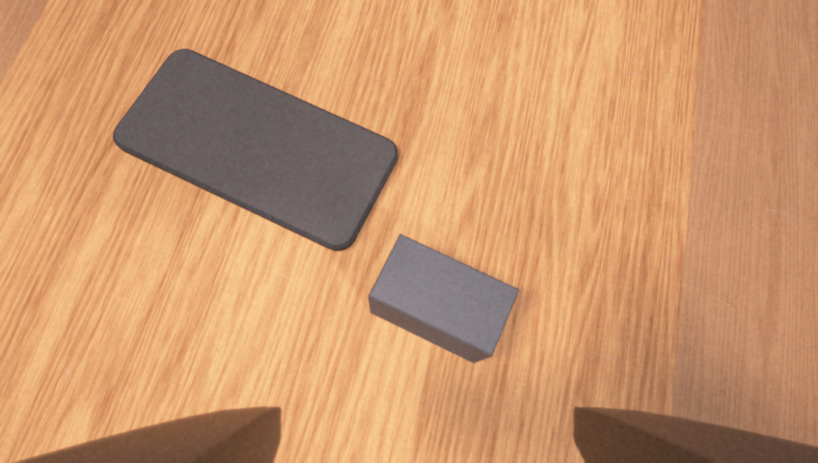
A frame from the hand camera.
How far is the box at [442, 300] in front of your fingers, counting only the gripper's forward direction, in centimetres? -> 9.3 cm.
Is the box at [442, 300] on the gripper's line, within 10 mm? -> no
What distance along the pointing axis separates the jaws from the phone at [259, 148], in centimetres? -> 16.0 cm along the approach axis.
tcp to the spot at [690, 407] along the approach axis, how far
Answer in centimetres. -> Approx. 13.2 cm.
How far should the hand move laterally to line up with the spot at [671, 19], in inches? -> It comes to 7.1 in to the right.
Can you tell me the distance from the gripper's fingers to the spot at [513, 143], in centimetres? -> About 21.5 cm from the spot at [513, 143].
